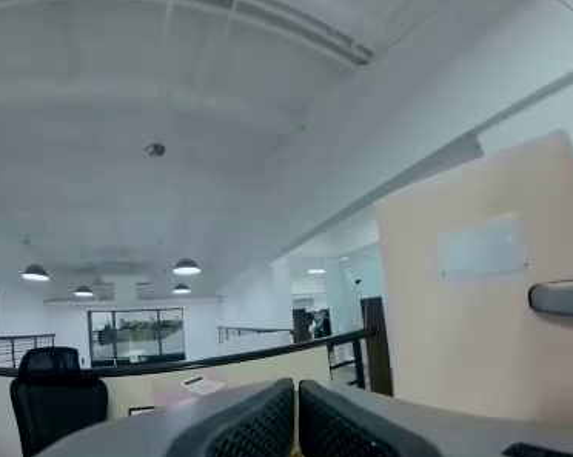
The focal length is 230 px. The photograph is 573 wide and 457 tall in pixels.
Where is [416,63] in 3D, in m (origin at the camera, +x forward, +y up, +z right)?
(1.570, 1.363, 1.015)

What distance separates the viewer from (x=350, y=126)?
2226 millimetres

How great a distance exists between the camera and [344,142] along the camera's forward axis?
7.539ft

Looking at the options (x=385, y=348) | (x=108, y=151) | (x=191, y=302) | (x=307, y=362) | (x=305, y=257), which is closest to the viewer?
(x=307, y=362)

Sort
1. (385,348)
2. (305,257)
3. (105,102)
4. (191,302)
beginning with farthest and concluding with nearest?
1. (191,302)
2. (305,257)
3. (105,102)
4. (385,348)

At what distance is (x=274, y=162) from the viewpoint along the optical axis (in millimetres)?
3602

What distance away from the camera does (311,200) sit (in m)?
2.733

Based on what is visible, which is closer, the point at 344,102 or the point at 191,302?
the point at 344,102

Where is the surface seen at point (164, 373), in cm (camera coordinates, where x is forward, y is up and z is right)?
(99.0, -73.6, -65.3)

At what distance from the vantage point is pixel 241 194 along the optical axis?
4456 mm

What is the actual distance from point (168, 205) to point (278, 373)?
402.5 cm

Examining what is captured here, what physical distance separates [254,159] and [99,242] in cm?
439.5

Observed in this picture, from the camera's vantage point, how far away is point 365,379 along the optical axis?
1.723 m

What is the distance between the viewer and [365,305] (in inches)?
75.35

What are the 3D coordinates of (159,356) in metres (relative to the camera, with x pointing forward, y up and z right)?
(5.687, -3.630, -3.786)

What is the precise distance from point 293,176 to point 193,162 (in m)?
1.583

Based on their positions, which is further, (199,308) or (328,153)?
(199,308)

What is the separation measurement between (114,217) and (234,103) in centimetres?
349.5

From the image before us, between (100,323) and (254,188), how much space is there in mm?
6065

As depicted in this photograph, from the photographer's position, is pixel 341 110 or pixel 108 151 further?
pixel 108 151

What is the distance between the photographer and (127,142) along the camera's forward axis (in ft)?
9.159

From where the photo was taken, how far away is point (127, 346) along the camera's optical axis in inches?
216.11

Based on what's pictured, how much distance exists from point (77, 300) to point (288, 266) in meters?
6.399
